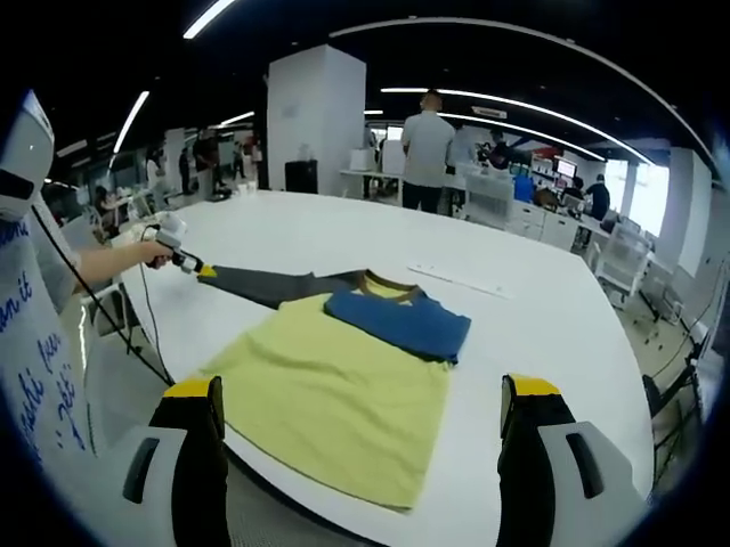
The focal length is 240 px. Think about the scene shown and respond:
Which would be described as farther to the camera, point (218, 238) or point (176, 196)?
point (176, 196)

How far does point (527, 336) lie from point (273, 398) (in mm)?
488

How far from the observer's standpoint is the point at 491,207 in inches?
68.72

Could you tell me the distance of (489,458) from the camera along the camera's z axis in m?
0.210

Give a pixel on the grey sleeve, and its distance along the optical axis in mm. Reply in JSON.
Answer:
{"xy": [281, 287], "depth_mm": 544}

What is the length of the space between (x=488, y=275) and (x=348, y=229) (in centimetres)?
51.9

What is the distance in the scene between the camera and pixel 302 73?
2.260 m

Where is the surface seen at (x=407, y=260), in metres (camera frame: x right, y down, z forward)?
(0.134, -0.039, 0.689)

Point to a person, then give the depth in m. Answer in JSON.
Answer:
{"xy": [428, 147], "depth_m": 1.793}

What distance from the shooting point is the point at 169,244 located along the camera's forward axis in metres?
0.430

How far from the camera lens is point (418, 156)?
6.083 ft

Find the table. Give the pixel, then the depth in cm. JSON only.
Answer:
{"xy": [548, 331], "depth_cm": 41.3}

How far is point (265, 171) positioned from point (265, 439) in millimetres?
3790

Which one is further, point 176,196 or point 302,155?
point 176,196

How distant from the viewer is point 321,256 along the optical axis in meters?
0.689

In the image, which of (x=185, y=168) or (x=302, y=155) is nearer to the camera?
(x=302, y=155)

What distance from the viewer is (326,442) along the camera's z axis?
0.245 metres

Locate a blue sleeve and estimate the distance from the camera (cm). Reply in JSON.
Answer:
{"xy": [398, 323], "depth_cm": 44.5}

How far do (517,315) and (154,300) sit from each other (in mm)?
910

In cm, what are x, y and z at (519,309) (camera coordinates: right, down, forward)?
(38.0, 8.5, 48.6)

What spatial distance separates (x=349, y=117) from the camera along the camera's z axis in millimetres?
2882
